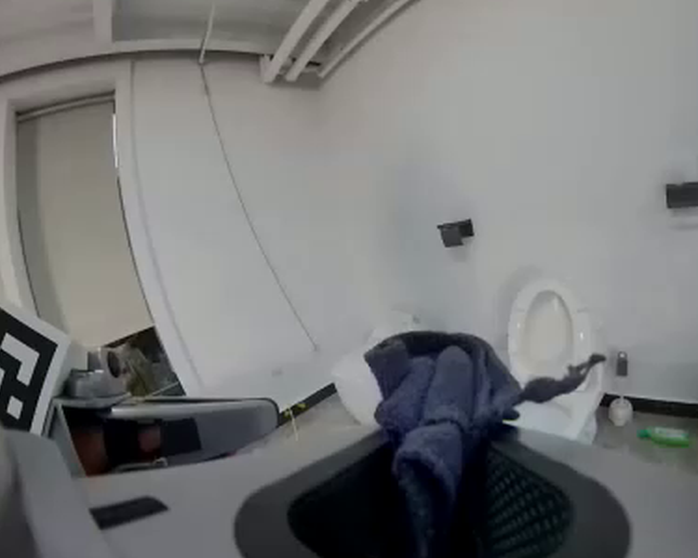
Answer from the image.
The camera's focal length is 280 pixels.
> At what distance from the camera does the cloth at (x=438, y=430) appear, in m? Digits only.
0.08
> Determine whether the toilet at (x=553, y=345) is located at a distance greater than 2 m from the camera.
no
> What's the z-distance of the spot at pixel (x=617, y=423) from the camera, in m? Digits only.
0.85
